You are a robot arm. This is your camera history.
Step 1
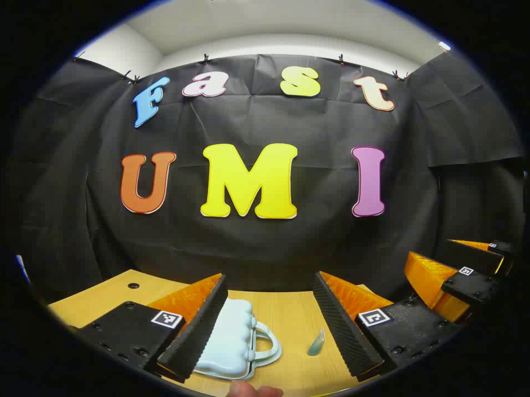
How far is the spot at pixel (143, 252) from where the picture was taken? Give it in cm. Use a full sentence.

The spot at pixel (143, 252) appears at a camera distance of 58.7 cm.

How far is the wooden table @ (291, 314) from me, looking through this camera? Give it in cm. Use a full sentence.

Measured from the camera, the wooden table @ (291, 314) is 43.5 cm away.

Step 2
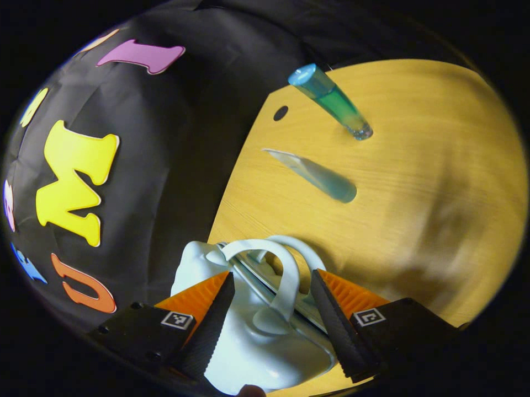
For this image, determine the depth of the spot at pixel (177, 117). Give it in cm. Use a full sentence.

From the viewpoint of this photo, the spot at pixel (177, 117) is 38.2 cm away.

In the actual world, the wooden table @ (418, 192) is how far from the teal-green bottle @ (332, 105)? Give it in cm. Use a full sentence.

The straight-line distance between the wooden table @ (418, 192) and the teal-green bottle @ (332, 105) is 16.1 cm.

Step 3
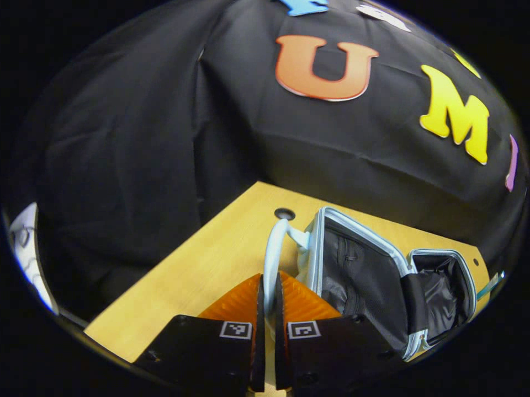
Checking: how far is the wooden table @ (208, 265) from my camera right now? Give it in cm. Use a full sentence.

The camera depth at the wooden table @ (208, 265) is 24.5 cm.

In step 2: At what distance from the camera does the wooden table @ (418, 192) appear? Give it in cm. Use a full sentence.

The wooden table @ (418, 192) has a depth from the camera of 15.1 cm.

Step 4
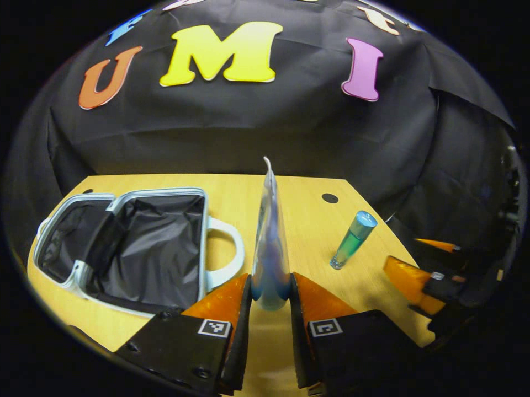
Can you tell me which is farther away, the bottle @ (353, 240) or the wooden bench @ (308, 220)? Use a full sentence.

Looking at the bottle @ (353, 240) and the wooden bench @ (308, 220), the one further back is the wooden bench.

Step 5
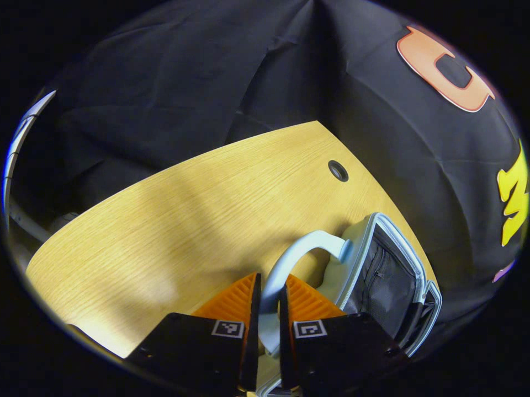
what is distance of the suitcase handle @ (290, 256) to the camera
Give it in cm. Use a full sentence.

The distance between the lens and the suitcase handle @ (290, 256) is 12.4 cm.

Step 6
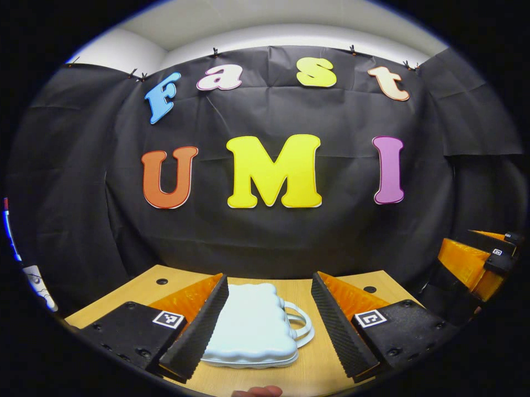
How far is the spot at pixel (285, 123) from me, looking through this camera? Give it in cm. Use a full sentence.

The camera sees the spot at pixel (285, 123) at a depth of 58.3 cm.

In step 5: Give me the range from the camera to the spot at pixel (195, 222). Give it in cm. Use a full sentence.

By my estimate, the spot at pixel (195, 222) is 14.4 cm from the camera.

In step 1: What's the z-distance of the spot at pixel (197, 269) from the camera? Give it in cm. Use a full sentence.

The estimated depth of the spot at pixel (197, 269) from the camera is 58.8 cm.

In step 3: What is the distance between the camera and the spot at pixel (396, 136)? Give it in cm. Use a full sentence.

The range from the camera to the spot at pixel (396, 136) is 32.9 cm.

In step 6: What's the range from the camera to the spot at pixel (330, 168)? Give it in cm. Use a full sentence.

The distance between the lens and the spot at pixel (330, 168) is 57.1 cm.

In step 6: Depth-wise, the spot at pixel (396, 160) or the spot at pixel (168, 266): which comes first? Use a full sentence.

Measured from the camera, the closer of the spot at pixel (396, 160) and the spot at pixel (168, 266) is the spot at pixel (396, 160).

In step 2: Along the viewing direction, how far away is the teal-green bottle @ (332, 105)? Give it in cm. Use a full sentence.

By my estimate, the teal-green bottle @ (332, 105) is 17.8 cm from the camera.

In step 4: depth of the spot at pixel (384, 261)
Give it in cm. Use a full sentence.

The picture puts the spot at pixel (384, 261) at a depth of 29.8 cm.

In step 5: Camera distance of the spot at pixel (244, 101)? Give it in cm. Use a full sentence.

The distance between the camera and the spot at pixel (244, 101) comes out to 45.3 cm.

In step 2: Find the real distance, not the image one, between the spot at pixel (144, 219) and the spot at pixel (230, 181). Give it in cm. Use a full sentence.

The direct distance between the spot at pixel (144, 219) and the spot at pixel (230, 181) works out to 28.7 cm.

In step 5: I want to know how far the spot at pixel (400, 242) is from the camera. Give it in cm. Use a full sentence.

In camera coordinates, the spot at pixel (400, 242) has a depth of 18.3 cm.

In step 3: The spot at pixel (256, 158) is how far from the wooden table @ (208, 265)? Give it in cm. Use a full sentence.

The Euclidean distance from the wooden table @ (208, 265) to the spot at pixel (256, 158) measures 37.4 cm.

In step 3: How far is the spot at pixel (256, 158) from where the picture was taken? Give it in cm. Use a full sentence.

Relative to the camera, the spot at pixel (256, 158) sits at a depth of 51.3 cm.

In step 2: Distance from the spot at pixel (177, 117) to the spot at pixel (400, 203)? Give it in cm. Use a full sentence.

The distance of the spot at pixel (400, 203) from the spot at pixel (177, 117) is about 52.3 cm.

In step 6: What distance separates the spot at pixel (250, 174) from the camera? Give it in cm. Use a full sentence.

The camera is separated from the spot at pixel (250, 174) by 59.9 cm.

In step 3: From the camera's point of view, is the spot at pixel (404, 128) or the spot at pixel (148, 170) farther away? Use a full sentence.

As for the spot at pixel (148, 170) and the spot at pixel (404, 128), the farther away is the spot at pixel (148, 170).

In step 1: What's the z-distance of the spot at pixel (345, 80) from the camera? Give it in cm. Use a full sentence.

By my estimate, the spot at pixel (345, 80) is 60.6 cm from the camera.

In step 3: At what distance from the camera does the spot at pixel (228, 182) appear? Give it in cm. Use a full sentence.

From the lens, the spot at pixel (228, 182) is about 57.9 cm away.

